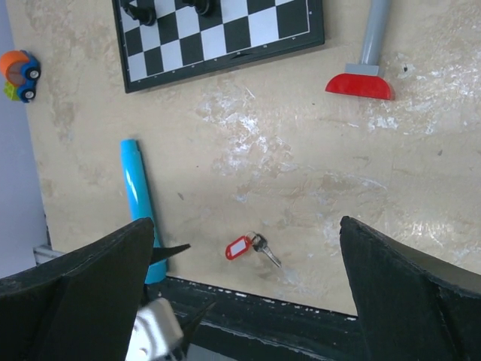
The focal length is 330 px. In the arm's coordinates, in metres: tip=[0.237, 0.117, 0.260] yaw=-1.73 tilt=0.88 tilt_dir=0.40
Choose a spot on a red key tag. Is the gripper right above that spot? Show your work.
Red key tag: at (240, 246)
Where the gripper would land: (369, 190)
Gap right in the picture ≈ -0.172 m
Gap up in the picture ≈ -0.090 m
Picture right, in the arm's axes = (cos(yaw), sin(yaw)) = (cos(-1.73), sin(-1.73)) = (-0.159, -0.987)
Picture up, in the arm's axes = (-sin(yaw), cos(yaw)) = (0.987, -0.159)
Move = gap right · picture right + gap up · picture up = -0.172 · (-0.159, -0.987) + (-0.090) · (0.987, -0.159) = (-0.061, 0.184) m
Target = tip + move = (0.237, 0.117) + (-0.061, 0.184) = (0.176, 0.301) m
Length of the move = √((-0.061)² + 0.184²) = 0.194 m
Lined up (within 0.02 m)? 0.194 ≥ 0.02, so no
